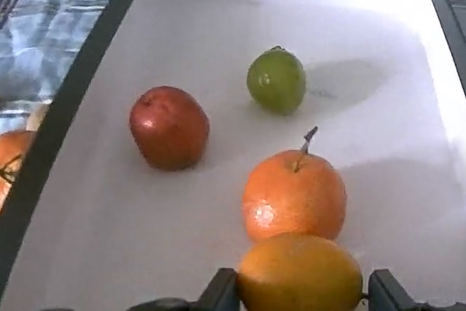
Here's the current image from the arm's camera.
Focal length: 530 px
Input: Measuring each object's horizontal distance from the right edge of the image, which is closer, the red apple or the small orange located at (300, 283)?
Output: The small orange
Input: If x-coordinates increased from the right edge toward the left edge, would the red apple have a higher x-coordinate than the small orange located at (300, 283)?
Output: Yes
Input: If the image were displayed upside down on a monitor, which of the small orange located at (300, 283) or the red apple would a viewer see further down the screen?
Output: The red apple
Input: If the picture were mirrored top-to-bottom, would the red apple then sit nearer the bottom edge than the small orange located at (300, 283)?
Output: Yes
